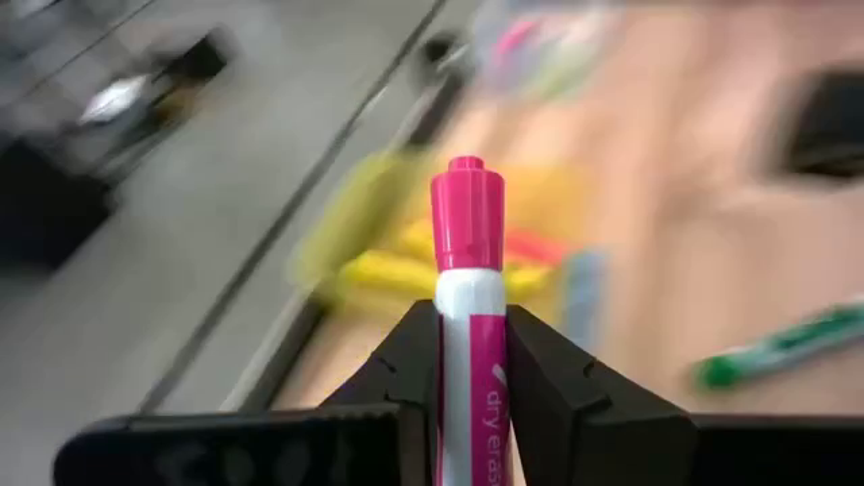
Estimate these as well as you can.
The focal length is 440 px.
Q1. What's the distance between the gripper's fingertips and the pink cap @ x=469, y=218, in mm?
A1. 29 mm.

